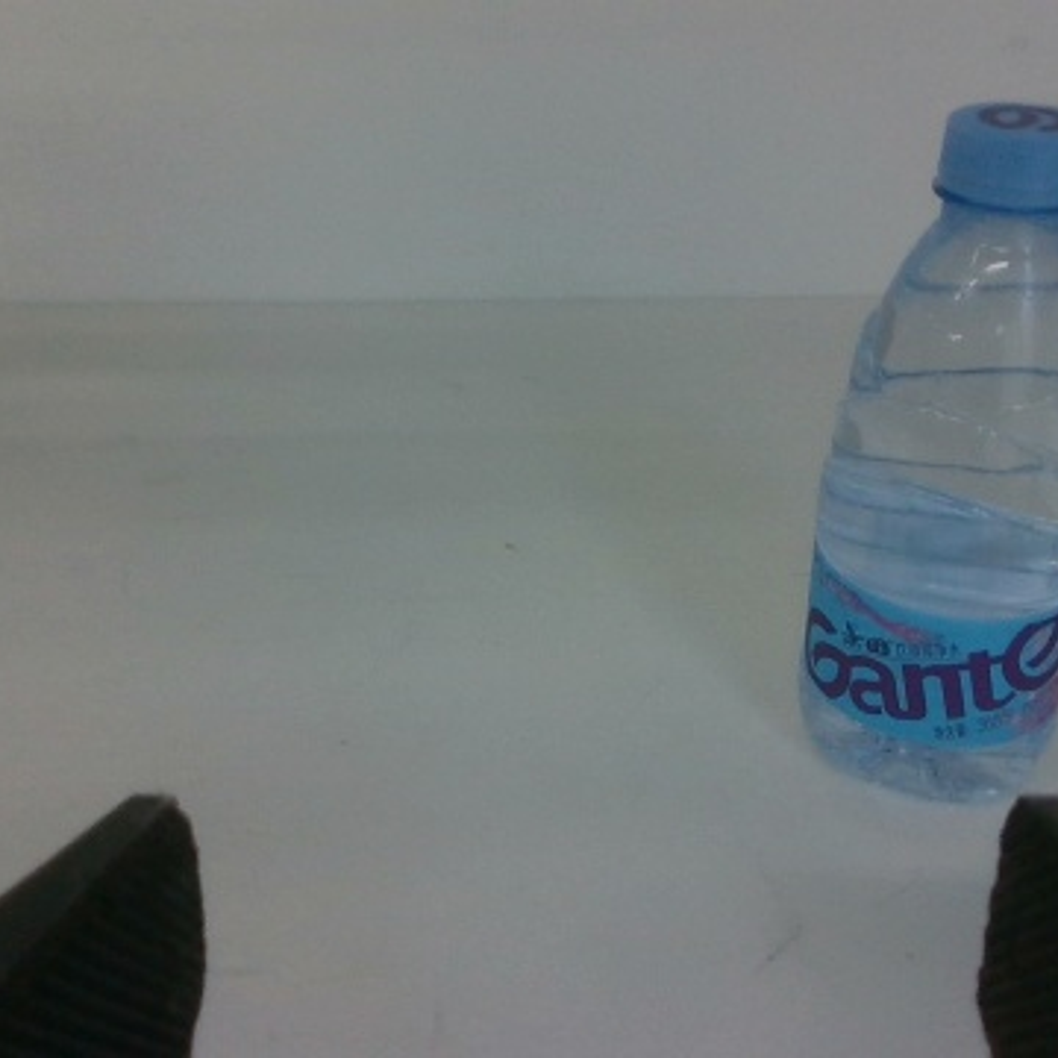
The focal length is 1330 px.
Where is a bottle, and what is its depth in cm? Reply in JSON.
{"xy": [977, 415], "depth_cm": 28.7}
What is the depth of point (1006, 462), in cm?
28.8
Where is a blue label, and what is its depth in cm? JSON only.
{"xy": [944, 680], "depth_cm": 31.3}
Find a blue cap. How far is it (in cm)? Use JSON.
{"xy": [1021, 151], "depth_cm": 26.0}
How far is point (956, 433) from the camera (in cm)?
28.9
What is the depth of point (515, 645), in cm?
40.1
